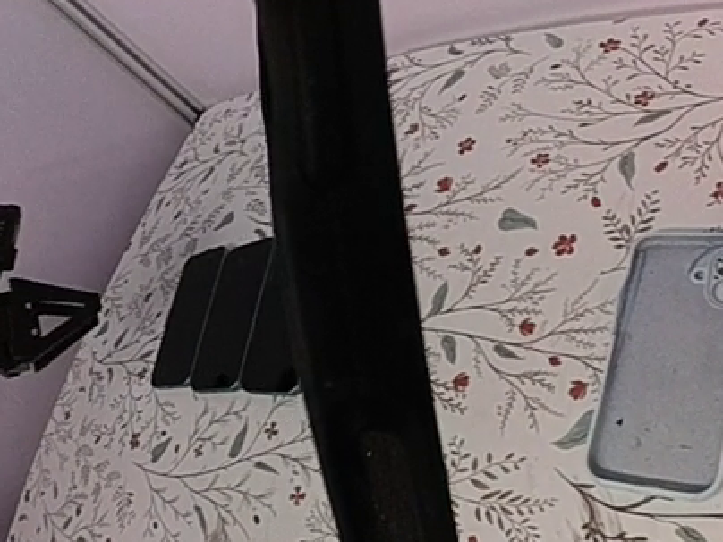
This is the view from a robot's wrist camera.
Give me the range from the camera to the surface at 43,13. about 28.9 inches
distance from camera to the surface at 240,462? about 17.8 inches
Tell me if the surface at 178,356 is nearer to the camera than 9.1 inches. no
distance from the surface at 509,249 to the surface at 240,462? about 10.2 inches
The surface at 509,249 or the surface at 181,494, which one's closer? the surface at 509,249
